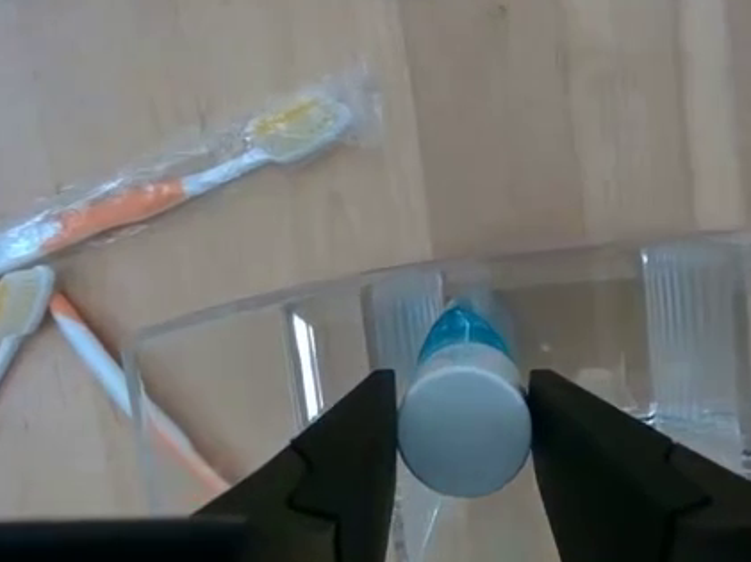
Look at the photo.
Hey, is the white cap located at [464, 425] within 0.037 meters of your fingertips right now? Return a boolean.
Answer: true
